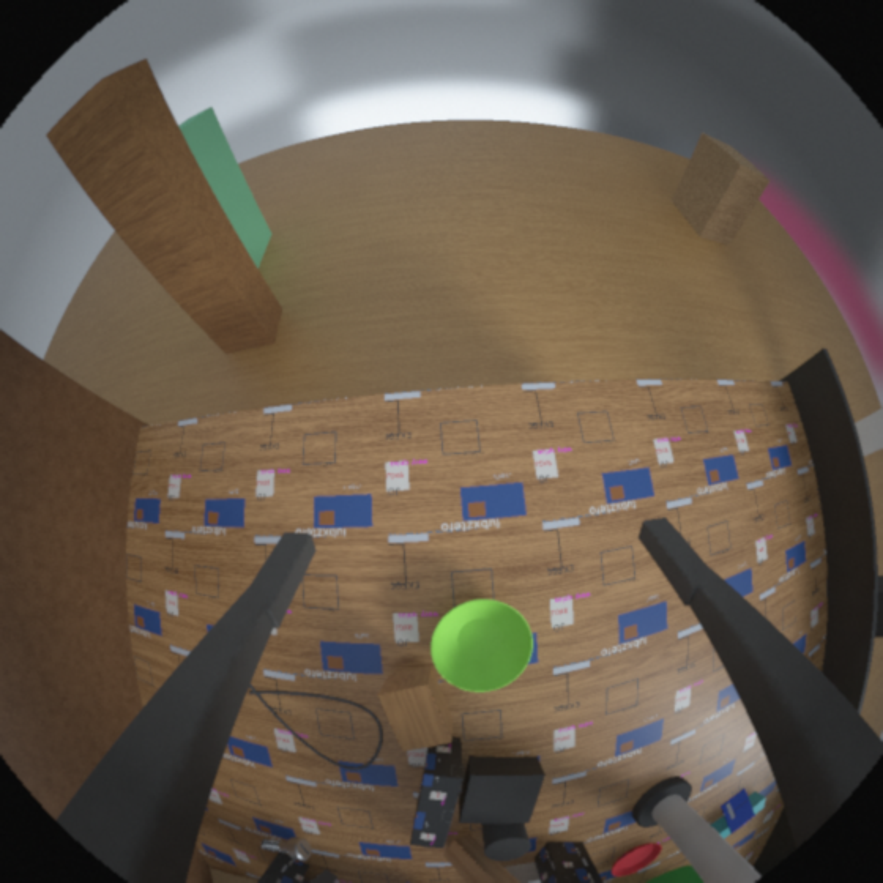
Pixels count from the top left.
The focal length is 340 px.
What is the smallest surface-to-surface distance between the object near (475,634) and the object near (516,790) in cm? Approximately 10.2 cm.
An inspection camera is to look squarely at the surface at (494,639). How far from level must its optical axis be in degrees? Approximately 88 deg.
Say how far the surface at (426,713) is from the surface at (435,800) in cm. Approximately 9.5 cm.
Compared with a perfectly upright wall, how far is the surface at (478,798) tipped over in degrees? Approximately 90 deg.
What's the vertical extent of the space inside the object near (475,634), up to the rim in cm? Approximately 3.1 cm.
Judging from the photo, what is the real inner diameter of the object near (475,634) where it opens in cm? Approximately 9.2 cm.
